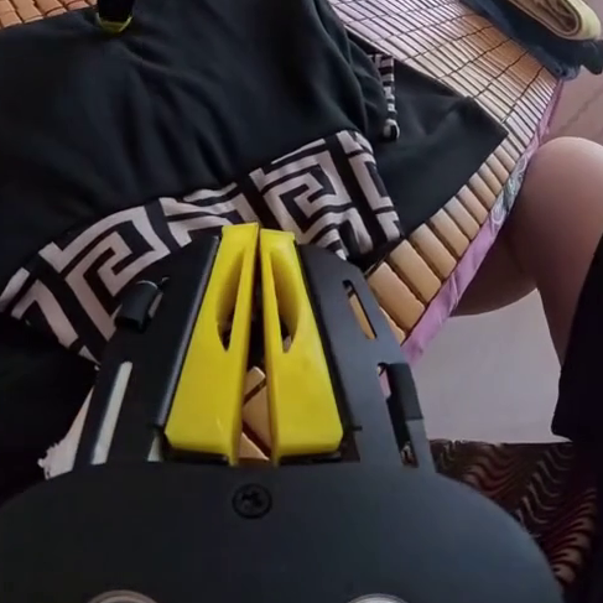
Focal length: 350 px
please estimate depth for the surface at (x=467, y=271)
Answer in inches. Approx. 11.3 inches.
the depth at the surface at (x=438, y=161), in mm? Approx. 290 millimetres.
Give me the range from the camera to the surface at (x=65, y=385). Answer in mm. Approx. 156 millimetres.
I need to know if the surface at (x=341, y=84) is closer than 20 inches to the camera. Yes.
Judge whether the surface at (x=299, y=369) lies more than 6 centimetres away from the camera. Yes.
